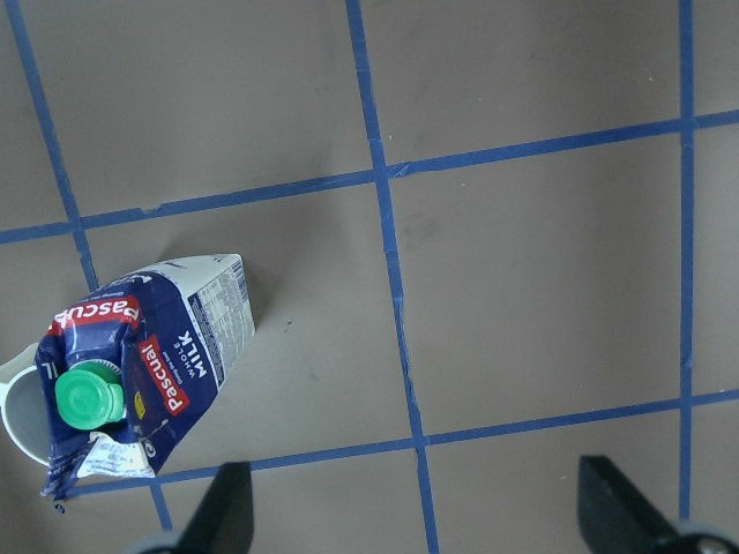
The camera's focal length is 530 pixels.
Where in the image do you see the milk, and how far from the camera (in millimeters)?
<163, 368>, 290mm
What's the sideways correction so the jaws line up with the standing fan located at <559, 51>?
I'd need a view that shows the standing fan, and this one doesn't.
